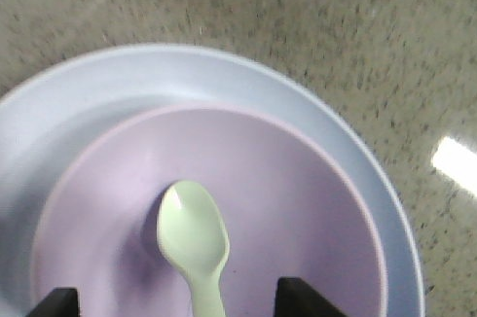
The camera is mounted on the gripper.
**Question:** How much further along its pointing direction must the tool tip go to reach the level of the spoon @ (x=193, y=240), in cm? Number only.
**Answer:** 9.5

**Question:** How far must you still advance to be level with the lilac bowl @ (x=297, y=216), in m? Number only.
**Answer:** 0.099

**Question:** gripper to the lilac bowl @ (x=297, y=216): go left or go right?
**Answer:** right

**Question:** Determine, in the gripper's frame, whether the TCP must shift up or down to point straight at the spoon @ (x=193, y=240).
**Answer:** down

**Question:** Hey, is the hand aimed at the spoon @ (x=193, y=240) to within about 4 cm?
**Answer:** yes

